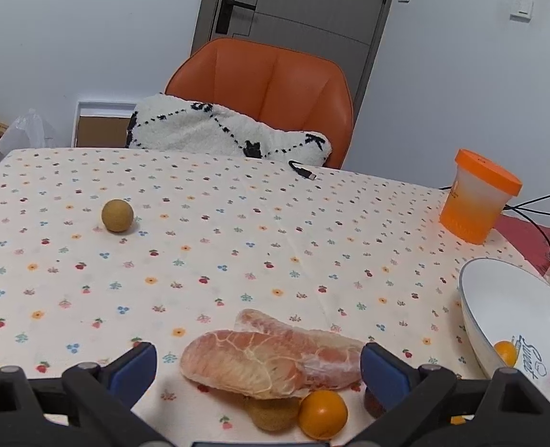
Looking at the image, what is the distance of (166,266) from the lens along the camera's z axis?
0.245 m

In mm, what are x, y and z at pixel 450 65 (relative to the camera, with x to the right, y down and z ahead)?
(683, -634, 1172)

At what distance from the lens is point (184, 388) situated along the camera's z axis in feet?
0.539

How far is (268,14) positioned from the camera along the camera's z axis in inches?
55.91

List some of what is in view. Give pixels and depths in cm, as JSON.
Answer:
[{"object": "lone longan", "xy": [118, 215], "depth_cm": 25.9}, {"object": "brown fruit", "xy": [271, 417], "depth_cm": 14.7}, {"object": "pomelo segments", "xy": [264, 364], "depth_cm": 14.8}]

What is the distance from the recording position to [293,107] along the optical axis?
887 mm

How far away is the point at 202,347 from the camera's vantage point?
0.555ft

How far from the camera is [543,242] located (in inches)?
22.07

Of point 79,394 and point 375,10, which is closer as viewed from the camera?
point 79,394

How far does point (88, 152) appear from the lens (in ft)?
1.282

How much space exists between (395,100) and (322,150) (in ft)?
3.015

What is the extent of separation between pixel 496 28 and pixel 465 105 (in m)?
0.335

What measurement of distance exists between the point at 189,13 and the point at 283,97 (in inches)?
33.39

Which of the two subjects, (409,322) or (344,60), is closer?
(409,322)

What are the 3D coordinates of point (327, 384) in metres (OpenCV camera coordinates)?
(0.029, 0.086, 0.177)

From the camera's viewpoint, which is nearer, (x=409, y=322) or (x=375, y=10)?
(x=409, y=322)

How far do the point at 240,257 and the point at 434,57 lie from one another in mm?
1401

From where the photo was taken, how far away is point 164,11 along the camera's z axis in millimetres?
1299
